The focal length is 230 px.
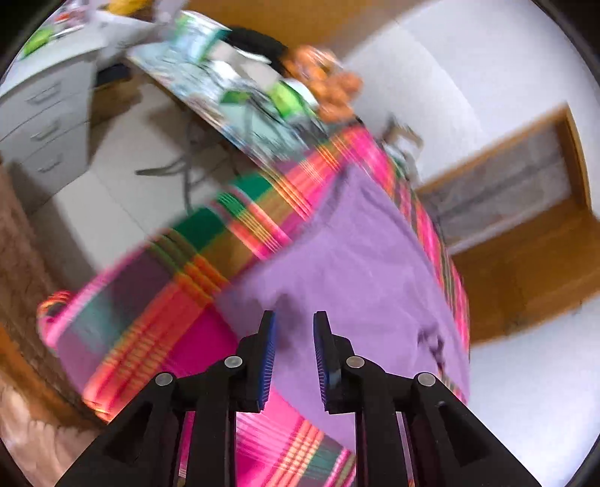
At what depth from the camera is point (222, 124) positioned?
39.3 centimetres

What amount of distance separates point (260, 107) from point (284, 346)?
0.569 metres

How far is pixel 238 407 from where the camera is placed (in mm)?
64

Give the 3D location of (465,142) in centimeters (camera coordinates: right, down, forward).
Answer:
(103.0, -71.3, 102.5)

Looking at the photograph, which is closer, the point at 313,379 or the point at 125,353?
the point at 125,353

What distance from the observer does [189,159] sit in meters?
0.896

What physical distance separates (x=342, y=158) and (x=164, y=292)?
0.351 metres

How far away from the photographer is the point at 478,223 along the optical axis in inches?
60.99

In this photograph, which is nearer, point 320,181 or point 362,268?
point 362,268

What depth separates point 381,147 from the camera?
1.991 feet

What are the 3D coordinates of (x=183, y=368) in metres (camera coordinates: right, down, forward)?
(-0.074, 0.071, 0.123)

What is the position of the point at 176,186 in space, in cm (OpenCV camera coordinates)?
(-52.2, -30.2, 85.5)

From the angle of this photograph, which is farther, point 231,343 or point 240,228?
point 240,228

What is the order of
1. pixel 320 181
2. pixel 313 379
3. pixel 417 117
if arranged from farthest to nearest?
pixel 417 117 → pixel 320 181 → pixel 313 379

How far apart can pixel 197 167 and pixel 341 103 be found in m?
0.665

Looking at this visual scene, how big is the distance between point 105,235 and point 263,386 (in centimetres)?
88.5

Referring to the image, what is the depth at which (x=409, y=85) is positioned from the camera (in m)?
0.968

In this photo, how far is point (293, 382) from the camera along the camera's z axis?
16.3cm

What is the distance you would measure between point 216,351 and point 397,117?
150.9cm

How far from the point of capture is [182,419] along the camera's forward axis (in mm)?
57

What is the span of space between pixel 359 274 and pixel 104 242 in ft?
2.769

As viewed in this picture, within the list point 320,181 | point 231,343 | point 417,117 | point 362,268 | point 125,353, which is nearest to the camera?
point 125,353

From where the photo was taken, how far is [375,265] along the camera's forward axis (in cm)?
27.6
